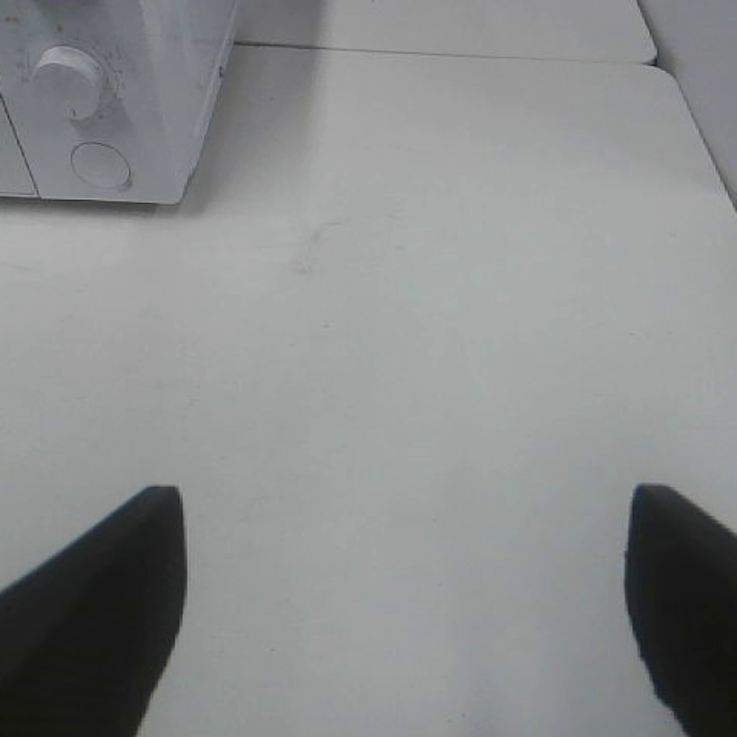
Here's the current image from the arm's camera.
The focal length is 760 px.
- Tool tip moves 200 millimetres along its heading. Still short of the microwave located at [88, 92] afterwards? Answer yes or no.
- Yes
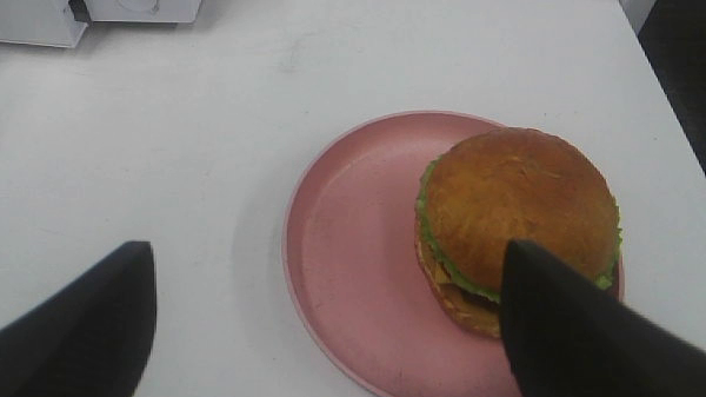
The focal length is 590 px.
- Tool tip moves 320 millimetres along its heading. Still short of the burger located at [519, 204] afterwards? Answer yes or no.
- No
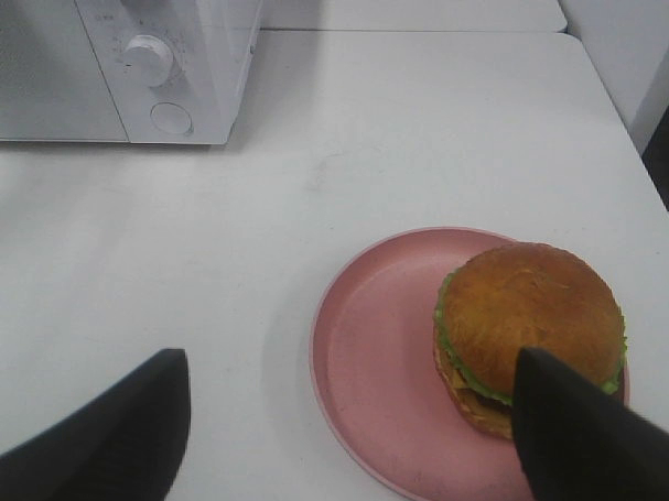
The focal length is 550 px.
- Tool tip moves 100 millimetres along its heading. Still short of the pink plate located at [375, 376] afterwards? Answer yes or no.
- Yes
